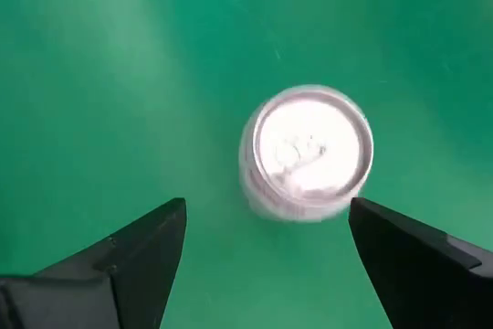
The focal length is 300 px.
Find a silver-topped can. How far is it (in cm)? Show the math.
Pixel: (306, 143)
Edges: (306, 85), (306, 221)
Apparent size = 221 - 85 = 136 px
Real size ≈ 6.4 cm
Depth = focal length · real size / apparent size = 300 · 6.4 / 136 = 14.1 cm
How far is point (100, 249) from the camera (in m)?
0.07
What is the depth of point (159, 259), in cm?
7.9
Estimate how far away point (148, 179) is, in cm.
25.2
